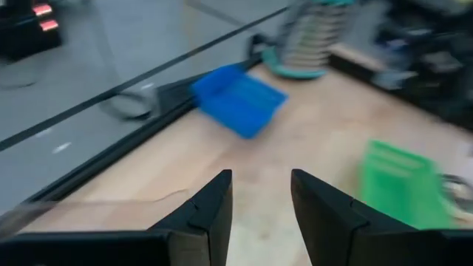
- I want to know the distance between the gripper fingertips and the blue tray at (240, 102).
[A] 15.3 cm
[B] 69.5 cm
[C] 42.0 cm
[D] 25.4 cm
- [C]
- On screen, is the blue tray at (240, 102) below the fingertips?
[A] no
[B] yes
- [A]
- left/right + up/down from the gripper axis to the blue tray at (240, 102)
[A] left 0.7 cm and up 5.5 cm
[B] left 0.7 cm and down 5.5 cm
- [B]
